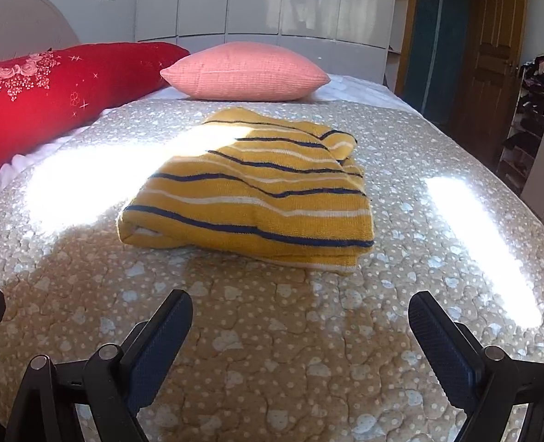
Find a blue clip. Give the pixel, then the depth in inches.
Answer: There isn't a blue clip in this view.
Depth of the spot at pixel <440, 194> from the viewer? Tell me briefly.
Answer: 12.8 inches from the camera.
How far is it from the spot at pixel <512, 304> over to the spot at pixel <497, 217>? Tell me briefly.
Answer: Approximately 6.3 inches.
